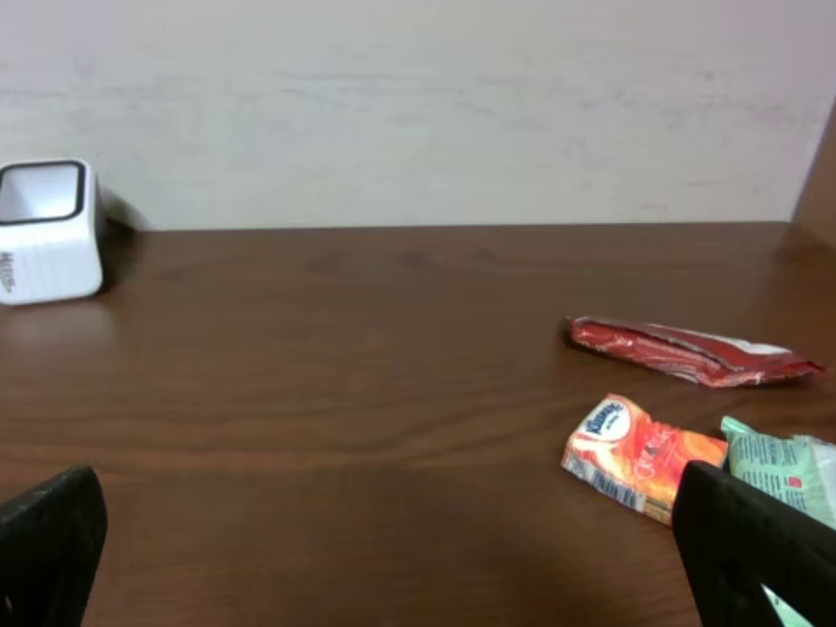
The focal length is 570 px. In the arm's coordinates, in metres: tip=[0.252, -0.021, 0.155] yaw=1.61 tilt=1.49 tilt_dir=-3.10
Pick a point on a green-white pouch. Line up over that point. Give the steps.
Green-white pouch: at (807, 485)
Going straight down, the gripper lands: below the picture
Offset right in the picture ~ 0.206 m
Offset up in the picture ~ 0.135 m
Picture right, in the arm's axes = (cos(yaw), sin(yaw)) = (cos(1.61), sin(1.61)) = (-0.039, 0.999)
Picture up, in the arm's axes = (-sin(yaw), cos(yaw)) = (-0.999, -0.039)
Move = offset right * picture right + offset up * picture up = 0.206 * (-0.039, 0.999) + 0.135 * (-0.999, -0.039) = (-0.143, 0.201) m
Target = tip + move = (0.252, -0.021) + (-0.143, 0.201) = (0.109, 0.180) m
Distance to move = sqrt((-0.143)**2 + 0.201**2) = 0.247 m
Lined up to begin with (within 0.02 m)? 0.247 >= 0.02, so no
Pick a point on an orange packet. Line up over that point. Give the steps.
Orange packet: at (624, 457)
Going straight down, the gripper lands: below the picture
Offset right in the picture ~ 0.127 m
Offset up in the picture ~ 0.163 m
Picture right, in the arm's axes = (cos(yaw), sin(yaw)) = (cos(1.61), sin(1.61)) = (-0.039, 0.999)
Picture up, in the arm's axes = (-sin(yaw), cos(yaw)) = (-0.999, -0.039)
Move = offset right * picture right + offset up * picture up = 0.127 * (-0.039, 0.999) + 0.163 * (-0.999, -0.039) = (-0.168, 0.121) m
Target = tip + move = (0.252, -0.021) + (-0.168, 0.121) = (0.084, 0.100) m
Distance to move = sqrt((-0.168)**2 + 0.121**2) = 0.207 m
Lined up to begin with (within 0.02 m)? 0.207 >= 0.02, so no
